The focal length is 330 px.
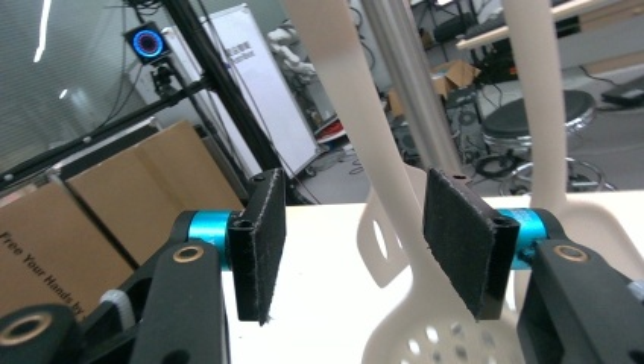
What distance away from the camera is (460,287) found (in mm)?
84

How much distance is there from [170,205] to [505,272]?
2.179 metres

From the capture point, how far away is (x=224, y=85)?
1.509 m

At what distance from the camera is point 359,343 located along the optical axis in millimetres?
339

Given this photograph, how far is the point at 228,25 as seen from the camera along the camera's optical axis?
88.52 inches

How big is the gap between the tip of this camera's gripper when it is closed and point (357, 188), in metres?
2.057

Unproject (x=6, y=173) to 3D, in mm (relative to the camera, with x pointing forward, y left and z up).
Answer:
(1030, 991, 23)

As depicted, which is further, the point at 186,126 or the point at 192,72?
the point at 186,126

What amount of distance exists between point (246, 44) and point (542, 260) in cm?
257.3

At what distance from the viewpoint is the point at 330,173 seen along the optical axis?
2.595 meters

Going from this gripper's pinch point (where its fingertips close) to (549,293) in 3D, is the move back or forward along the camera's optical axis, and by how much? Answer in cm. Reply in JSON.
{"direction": "back", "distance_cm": 5.3}

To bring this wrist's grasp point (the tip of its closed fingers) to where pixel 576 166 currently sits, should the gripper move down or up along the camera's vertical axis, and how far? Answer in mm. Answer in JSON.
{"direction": "up", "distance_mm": 66}

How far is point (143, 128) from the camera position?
6.979 ft

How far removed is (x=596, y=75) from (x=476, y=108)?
1000 millimetres

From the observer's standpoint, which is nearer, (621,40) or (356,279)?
(356,279)

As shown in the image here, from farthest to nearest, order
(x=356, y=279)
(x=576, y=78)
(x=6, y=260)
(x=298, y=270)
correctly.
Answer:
1. (x=576, y=78)
2. (x=6, y=260)
3. (x=298, y=270)
4. (x=356, y=279)

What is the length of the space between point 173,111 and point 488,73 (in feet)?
7.928

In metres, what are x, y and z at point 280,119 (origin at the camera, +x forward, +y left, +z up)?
(2.571, 0.328, 0.483)

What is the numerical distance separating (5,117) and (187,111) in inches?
44.67

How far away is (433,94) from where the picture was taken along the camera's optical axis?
0.161 m

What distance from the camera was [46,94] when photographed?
2.268 m

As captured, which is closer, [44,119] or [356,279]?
[356,279]

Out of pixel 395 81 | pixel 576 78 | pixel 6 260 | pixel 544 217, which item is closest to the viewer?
pixel 544 217

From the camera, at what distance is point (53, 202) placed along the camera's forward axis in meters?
1.680

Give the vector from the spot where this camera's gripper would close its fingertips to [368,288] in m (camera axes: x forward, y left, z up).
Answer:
(0.288, -0.047, -0.125)

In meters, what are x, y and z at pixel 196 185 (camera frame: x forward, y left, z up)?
(2.135, 0.814, -0.031)

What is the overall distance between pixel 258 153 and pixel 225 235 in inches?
63.28
